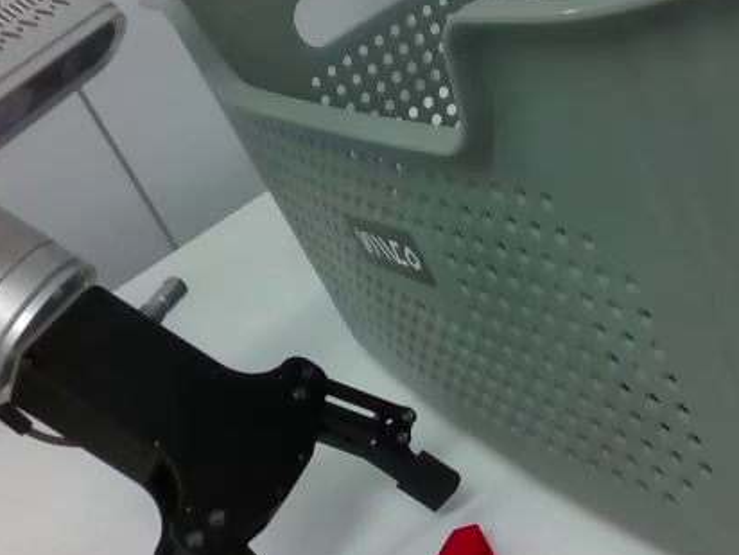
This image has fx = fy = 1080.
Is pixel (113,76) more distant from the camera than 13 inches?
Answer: Yes.
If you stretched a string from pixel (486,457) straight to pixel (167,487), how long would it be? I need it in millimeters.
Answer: 140 millimeters.
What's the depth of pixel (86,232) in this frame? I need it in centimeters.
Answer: 83.0 centimeters.
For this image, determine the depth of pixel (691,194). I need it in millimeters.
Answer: 227 millimeters.
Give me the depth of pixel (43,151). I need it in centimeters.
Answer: 80.2 centimeters.
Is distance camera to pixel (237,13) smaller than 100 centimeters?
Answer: Yes.
